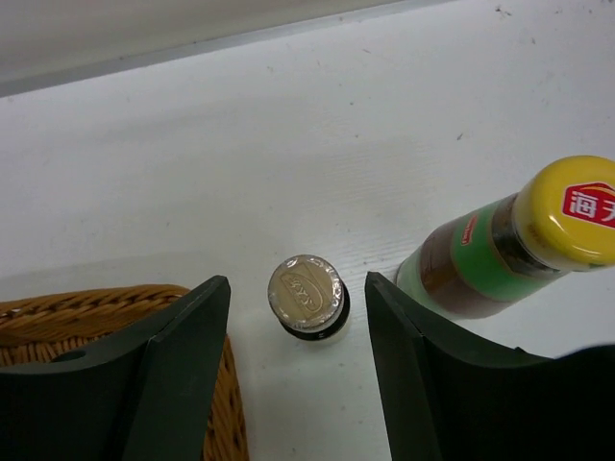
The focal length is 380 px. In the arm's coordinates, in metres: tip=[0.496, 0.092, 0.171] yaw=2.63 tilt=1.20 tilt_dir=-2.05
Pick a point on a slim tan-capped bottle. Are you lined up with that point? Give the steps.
Slim tan-capped bottle: pixel (307, 293)
Spot straight below the gripper: (296, 282)
Gap right in the picture ≈ 0.005 m
Gap up in the picture ≈ -0.006 m
Picture right, in the arm's axes = (cos(yaw), sin(yaw)) = (cos(2.63), sin(2.63)) = (-0.872, 0.490)
Picture up, in the arm's axes = (-sin(yaw), cos(yaw)) = (-0.490, -0.872)
Move = gap right * picture right + gap up * picture up = 0.005 * (-0.872, 0.490) + (-0.006) * (-0.490, -0.872) = (-0.001, 0.008) m
Target = tip + move = (0.496, 0.092) + (-0.001, 0.008) = (0.495, 0.100) m
Length of the move = sqrt((-0.001)^2 + 0.008^2) = 0.008 m
Lined up (within 0.02 m)? 0.008 < 0.02, so yes
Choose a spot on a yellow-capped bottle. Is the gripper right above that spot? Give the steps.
Yellow-capped bottle: pixel (538, 231)
Spot straight below the gripper: (296, 282)
Gap right in the picture ≈ 0.074 m
Gap up in the picture ≈ 0.005 m
Picture right, in the arm's axes = (cos(yaw), sin(yaw)) = (cos(2.63), sin(2.63)) = (-0.872, 0.490)
Picture up, in the arm's axes = (-sin(yaw), cos(yaw)) = (-0.490, -0.872)
Move = gap right * picture right + gap up * picture up = 0.074 * (-0.872, 0.490) + 0.005 * (-0.490, -0.872) = (-0.067, 0.032) m
Target = tip + move = (0.496, 0.092) + (-0.067, 0.032) = (0.429, 0.124) m
Length of the move = sqrt((-0.067)^2 + 0.032^2) = 0.074 m
Lined up (within 0.02 m)? 0.074 >= 0.02, so no
